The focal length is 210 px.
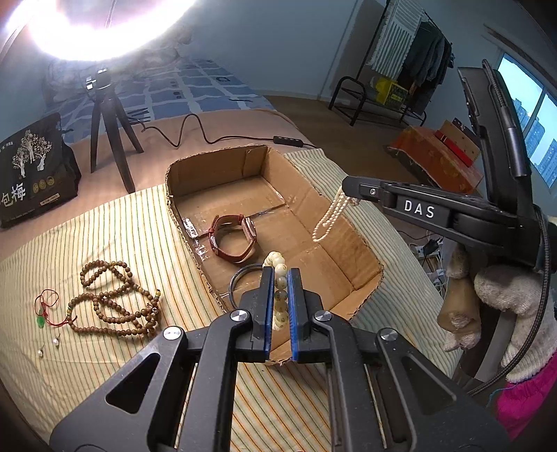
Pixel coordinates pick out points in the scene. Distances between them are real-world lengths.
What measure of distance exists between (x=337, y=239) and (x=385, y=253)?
11.8cm

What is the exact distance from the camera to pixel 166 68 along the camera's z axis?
73.7 centimetres

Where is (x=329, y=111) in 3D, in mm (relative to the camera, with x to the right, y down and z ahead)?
(457, -980, 1730)

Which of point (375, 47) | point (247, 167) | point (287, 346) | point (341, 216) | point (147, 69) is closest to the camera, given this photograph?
point (287, 346)

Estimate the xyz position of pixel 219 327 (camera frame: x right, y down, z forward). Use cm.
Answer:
(-2.2, 4.0, 7.0)

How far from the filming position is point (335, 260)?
28.4 centimetres

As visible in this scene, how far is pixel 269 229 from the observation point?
29.2 cm

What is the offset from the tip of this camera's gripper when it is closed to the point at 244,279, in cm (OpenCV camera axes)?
(-3.9, 3.4, 10.7)

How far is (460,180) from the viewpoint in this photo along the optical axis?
1015 millimetres

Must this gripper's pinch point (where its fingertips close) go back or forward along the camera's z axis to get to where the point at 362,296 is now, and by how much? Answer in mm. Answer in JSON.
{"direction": "forward", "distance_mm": 78}

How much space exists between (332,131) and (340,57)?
0.96 meters

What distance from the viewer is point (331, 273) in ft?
0.88

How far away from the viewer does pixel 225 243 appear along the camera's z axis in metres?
0.26

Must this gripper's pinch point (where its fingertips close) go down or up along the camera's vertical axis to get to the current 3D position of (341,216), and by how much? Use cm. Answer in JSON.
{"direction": "up", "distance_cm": 3.9}

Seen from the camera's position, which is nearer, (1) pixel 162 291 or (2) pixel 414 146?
(1) pixel 162 291

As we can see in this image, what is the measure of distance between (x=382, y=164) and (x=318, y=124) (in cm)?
54.2

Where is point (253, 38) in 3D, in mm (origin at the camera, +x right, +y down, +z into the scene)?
(-188, -1341, 1161)

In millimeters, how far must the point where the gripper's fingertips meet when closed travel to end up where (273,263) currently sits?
10

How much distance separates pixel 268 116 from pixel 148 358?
2.001 feet

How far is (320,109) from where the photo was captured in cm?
169.1

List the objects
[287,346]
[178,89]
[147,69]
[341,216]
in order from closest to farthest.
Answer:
[287,346], [341,216], [178,89], [147,69]

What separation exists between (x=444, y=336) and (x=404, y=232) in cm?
72.9

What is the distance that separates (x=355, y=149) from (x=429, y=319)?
1271 mm

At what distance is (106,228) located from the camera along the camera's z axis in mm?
227

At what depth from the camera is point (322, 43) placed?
54.33 inches

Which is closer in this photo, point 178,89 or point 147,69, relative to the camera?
point 178,89
